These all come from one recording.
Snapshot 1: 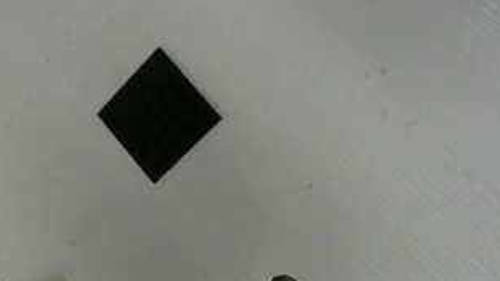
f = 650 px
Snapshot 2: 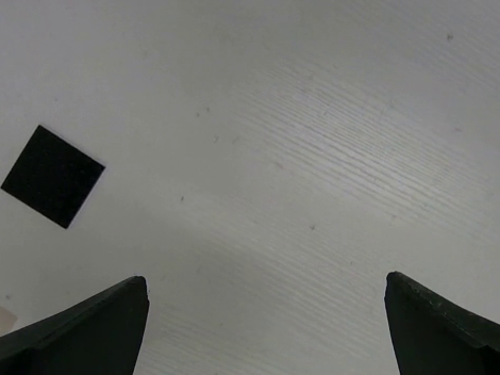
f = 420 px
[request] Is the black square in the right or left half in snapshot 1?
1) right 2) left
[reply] 2)
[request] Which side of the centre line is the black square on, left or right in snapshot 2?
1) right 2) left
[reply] 2)
